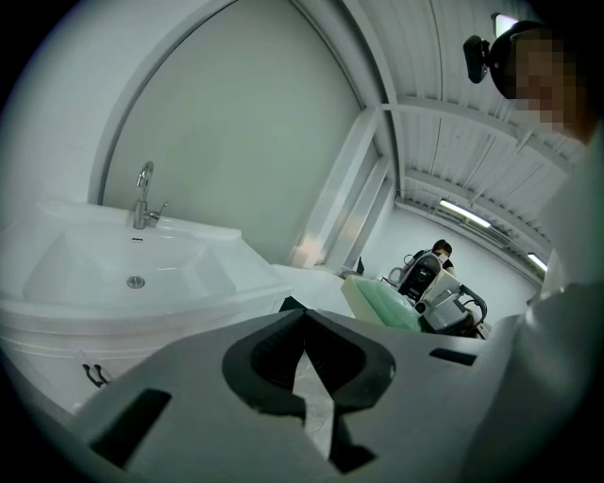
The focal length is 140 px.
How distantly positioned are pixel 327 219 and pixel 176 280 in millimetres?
1262

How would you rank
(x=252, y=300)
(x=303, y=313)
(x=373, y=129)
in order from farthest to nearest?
(x=373, y=129)
(x=252, y=300)
(x=303, y=313)

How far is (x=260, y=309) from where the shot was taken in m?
0.440

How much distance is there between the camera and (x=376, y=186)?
2.007 metres

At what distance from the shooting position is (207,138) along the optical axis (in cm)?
55.1

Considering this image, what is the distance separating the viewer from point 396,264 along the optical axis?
3.311 meters

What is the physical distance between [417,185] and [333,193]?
2682mm

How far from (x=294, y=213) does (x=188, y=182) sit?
2.804 ft

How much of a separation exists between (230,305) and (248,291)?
0.265ft

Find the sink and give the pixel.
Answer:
[113, 274]

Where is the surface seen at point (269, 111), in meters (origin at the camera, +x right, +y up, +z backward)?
(-0.202, 0.807, -0.690)

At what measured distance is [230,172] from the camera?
727 mm

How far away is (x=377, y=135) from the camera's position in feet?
5.197

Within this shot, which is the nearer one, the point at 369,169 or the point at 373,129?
the point at 373,129

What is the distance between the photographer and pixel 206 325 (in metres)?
0.291

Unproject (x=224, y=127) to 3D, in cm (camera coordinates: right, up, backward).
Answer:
(-41.3, 60.5, -58.0)

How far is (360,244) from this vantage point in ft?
9.067

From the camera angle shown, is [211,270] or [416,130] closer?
[211,270]
